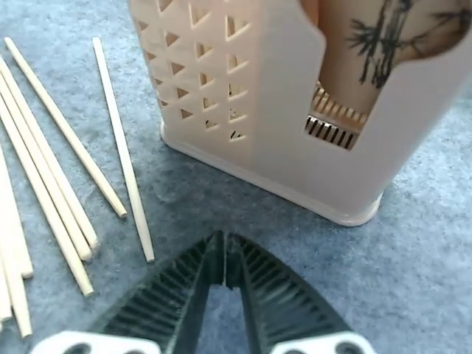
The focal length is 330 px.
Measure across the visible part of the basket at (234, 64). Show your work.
Actual span ≈ 13.2 cm
Edge pixels: (150, 80), (428, 133)
Apparent span = √((428 - 150)² + (133 - 80)²) = 283 px
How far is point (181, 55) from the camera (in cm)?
14.8
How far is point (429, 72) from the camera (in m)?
0.100
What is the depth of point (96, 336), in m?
0.071
